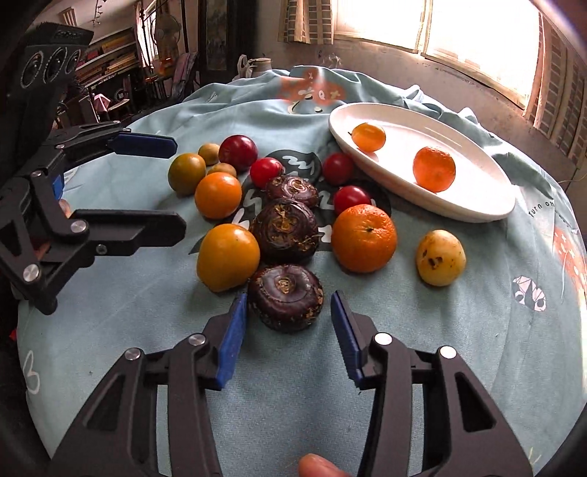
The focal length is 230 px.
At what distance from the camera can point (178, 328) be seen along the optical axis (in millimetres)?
119

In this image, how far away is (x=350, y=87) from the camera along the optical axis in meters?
0.338

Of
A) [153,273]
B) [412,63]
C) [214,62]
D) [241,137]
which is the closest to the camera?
[153,273]

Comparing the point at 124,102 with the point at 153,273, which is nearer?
the point at 153,273

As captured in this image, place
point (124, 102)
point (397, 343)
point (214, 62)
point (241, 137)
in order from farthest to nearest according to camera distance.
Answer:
point (124, 102) > point (214, 62) > point (241, 137) > point (397, 343)

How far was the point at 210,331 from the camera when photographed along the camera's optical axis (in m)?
0.082

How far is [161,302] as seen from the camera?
12.9cm

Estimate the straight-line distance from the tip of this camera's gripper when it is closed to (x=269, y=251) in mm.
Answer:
34

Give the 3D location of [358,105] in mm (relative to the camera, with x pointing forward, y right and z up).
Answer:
(280, 100, 197)

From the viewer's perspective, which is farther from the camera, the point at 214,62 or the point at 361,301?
the point at 214,62

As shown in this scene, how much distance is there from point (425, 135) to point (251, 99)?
0.293 meters

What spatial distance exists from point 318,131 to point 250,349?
25.8 cm

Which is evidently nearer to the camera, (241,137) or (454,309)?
(454,309)

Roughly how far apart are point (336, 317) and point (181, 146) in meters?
0.278

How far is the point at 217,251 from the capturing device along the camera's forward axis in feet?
0.402

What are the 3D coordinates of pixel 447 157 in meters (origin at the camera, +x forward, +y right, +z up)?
(0.162, 0.145, 0.076)

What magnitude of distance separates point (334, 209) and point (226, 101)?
299 mm

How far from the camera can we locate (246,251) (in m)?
0.126

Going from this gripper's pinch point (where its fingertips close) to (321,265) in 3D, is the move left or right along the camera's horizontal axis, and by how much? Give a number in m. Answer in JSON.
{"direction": "right", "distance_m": 0.020}

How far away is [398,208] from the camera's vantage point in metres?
0.182

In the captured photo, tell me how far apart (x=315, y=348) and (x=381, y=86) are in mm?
448

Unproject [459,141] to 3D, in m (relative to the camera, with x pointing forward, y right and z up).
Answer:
(0.259, 0.267, 0.155)

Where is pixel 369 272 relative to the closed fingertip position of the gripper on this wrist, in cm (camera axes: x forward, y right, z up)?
(0.9, 5.0, 1.5)

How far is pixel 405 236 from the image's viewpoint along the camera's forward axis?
16.4cm

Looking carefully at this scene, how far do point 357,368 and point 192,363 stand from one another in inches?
2.23

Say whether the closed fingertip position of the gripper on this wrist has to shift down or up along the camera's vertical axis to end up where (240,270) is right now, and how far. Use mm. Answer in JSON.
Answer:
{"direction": "up", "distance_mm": 19}

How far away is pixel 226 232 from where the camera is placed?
0.417 ft
